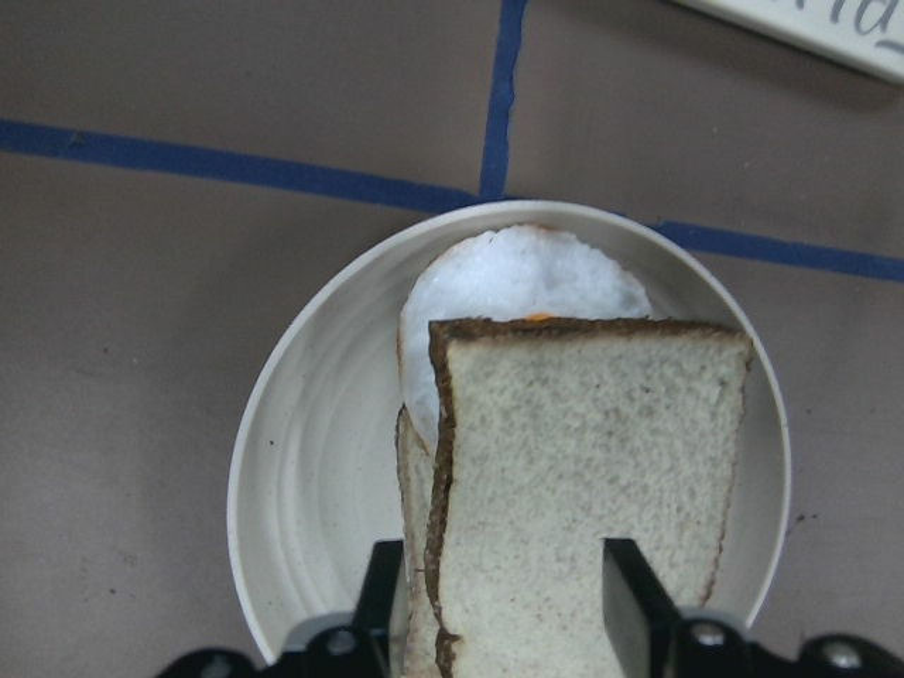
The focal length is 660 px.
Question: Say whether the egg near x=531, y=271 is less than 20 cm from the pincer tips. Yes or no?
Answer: Yes.

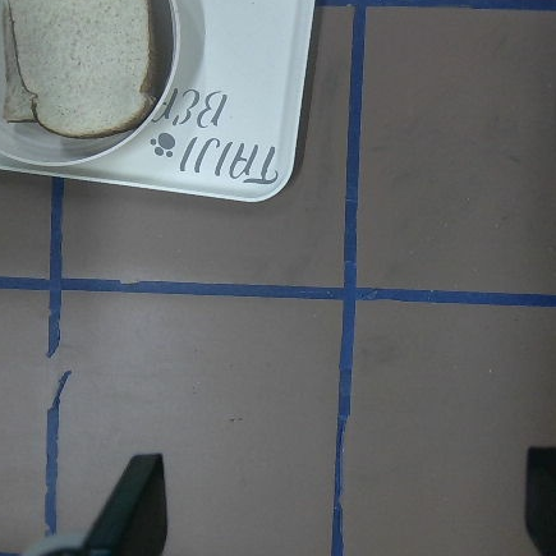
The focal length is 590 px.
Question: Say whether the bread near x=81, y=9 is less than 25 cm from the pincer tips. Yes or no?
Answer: No.

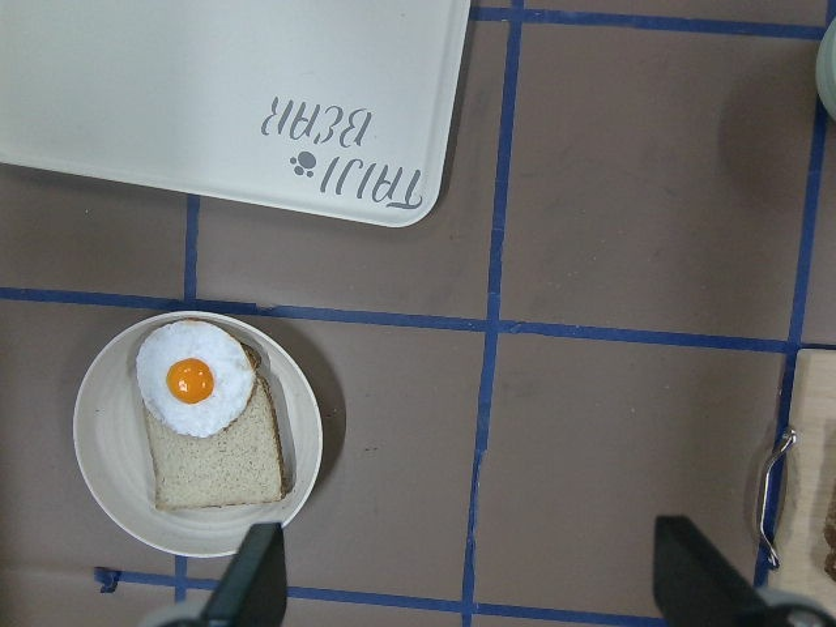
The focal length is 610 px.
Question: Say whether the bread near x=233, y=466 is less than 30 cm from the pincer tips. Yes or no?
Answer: No.

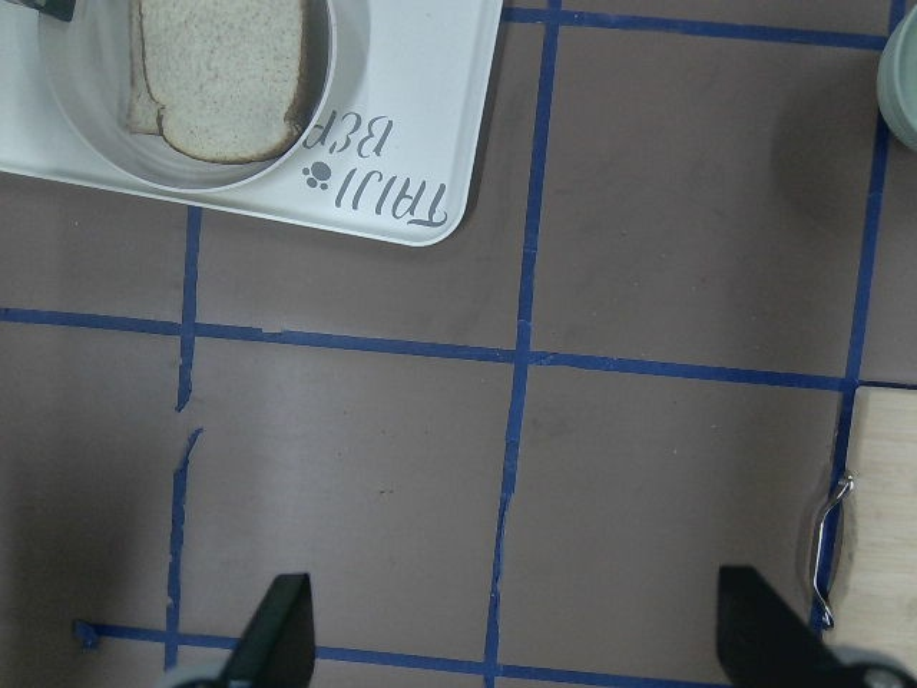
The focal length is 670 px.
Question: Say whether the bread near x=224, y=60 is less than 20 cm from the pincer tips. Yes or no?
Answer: No.

